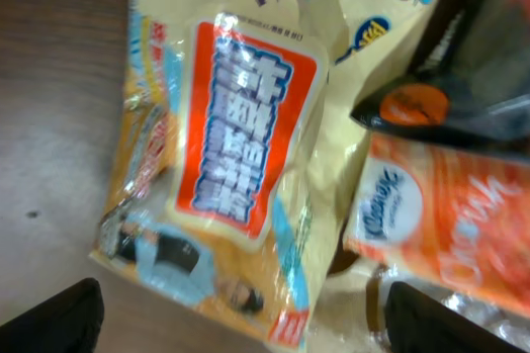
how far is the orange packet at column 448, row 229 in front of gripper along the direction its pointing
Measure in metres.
The orange packet at column 448, row 229: 0.027 m.
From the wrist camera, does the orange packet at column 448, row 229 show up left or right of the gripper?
Looks like right.
